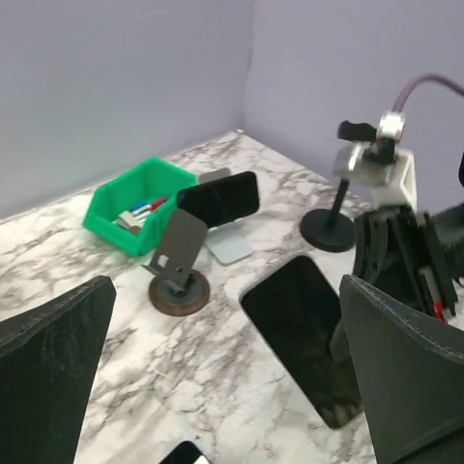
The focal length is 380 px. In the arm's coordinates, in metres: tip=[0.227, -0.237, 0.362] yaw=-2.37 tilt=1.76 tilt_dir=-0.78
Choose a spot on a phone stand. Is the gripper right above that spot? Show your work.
Phone stand: pixel (179, 290)
Going straight down, the gripper lands: below the picture
Gap right in the picture ≈ -0.050 m
Gap up in the picture ≈ 0.248 m
Picture right, in the arm's axes = (cos(yaw), sin(yaw)) = (cos(-2.37), sin(-2.37)) = (-0.717, -0.697)
Picture up, in the arm's axes = (-sin(yaw), cos(yaw)) = (0.697, -0.717)
Move = gap right * picture right + gap up * picture up = -0.050 * (-0.717, -0.697) + 0.248 * (0.697, -0.717) = (0.209, -0.143) m
Target = tip + move = (0.227, -0.237) + (0.209, -0.143) = (0.436, -0.380) m
Distance to move = sqrt(0.209^2 + (-0.143)^2) = 0.253 m
Lined up (within 0.02 m)? 0.253 >= 0.02, so no
